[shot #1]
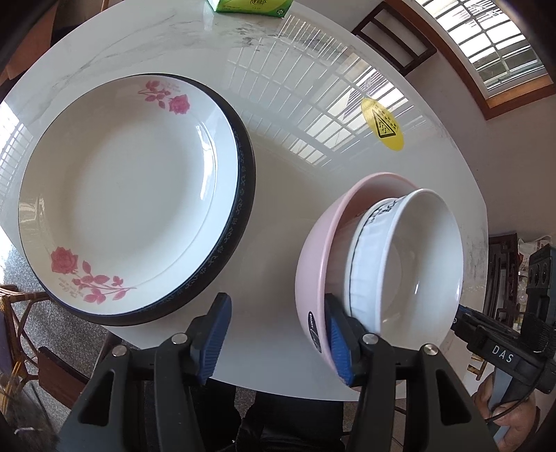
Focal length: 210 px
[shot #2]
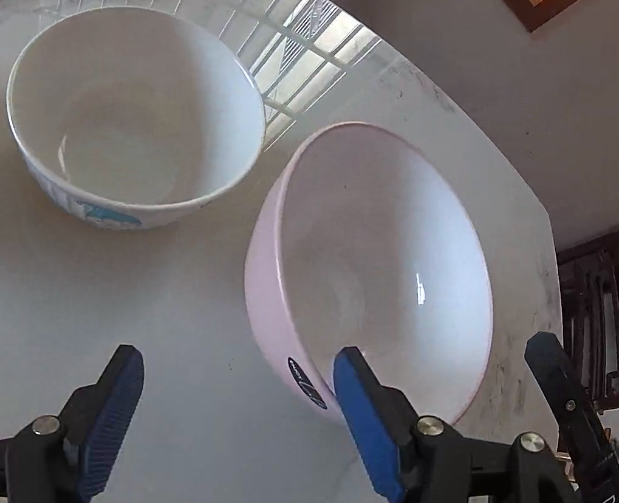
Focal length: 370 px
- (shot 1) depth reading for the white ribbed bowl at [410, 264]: 0.155 m.
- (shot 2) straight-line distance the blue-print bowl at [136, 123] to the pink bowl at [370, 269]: 0.158 m.
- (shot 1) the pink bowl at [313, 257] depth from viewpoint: 0.107 m.
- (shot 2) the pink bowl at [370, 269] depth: 0.223 m.
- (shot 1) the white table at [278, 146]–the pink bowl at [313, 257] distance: 0.126 m.
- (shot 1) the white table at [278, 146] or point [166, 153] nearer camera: Point [166, 153].
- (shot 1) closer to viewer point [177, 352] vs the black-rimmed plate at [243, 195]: Point [177, 352].
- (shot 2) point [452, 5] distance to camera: 0.817 m.
